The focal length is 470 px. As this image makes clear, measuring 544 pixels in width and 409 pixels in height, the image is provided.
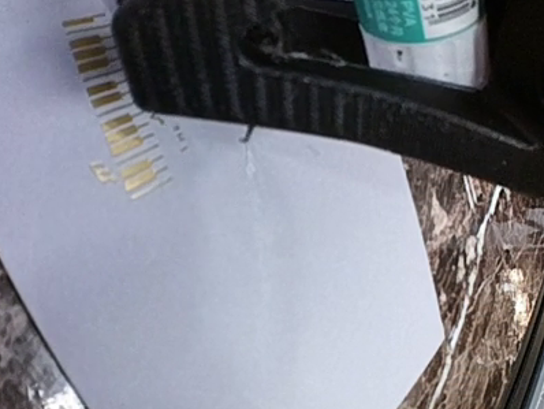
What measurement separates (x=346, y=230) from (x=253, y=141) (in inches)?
1.45

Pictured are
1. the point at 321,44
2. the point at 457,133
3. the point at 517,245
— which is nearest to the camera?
the point at 457,133

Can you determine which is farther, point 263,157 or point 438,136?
point 263,157

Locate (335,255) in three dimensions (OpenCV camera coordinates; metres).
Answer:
(0.016, 0.013, 0.117)

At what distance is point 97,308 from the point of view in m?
0.072

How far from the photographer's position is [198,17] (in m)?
0.052

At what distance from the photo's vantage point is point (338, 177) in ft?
0.393

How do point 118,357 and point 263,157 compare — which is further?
point 263,157

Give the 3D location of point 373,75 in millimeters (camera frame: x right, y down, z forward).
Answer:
(14, -18, 63)

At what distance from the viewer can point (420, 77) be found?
0.221 feet

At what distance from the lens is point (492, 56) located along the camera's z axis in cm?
7.0

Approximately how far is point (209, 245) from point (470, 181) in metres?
0.139

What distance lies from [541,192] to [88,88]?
0.254 ft

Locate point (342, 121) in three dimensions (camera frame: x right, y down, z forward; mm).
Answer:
(10, -11, 63)

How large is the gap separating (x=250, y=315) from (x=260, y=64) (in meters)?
0.056

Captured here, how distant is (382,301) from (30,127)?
0.103 meters

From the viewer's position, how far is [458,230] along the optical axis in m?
0.175

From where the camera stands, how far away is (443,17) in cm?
6.3

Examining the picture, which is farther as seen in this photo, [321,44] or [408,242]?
[408,242]

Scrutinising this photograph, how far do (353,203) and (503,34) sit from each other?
0.066m

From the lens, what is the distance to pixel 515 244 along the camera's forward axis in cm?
23.5

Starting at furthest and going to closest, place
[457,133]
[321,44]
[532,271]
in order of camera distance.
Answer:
[532,271]
[321,44]
[457,133]

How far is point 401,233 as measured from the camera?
0.142 metres
